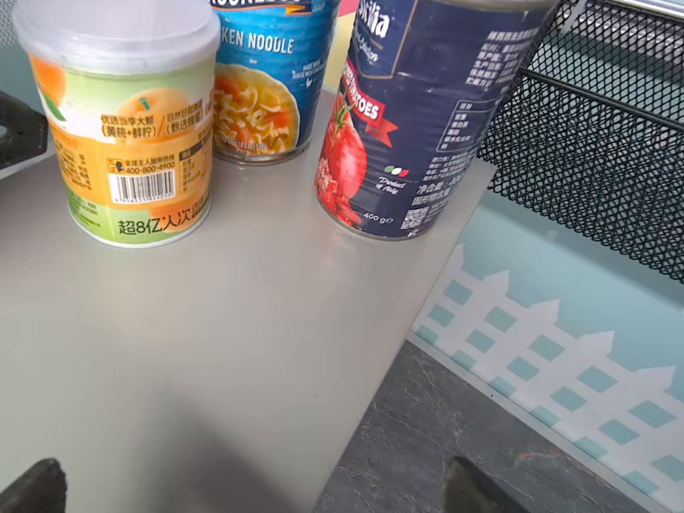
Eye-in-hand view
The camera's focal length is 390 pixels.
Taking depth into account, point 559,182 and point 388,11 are 0.197 meters apart.
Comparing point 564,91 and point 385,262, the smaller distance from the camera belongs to point 385,262.
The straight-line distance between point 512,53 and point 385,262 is 0.095 meters.
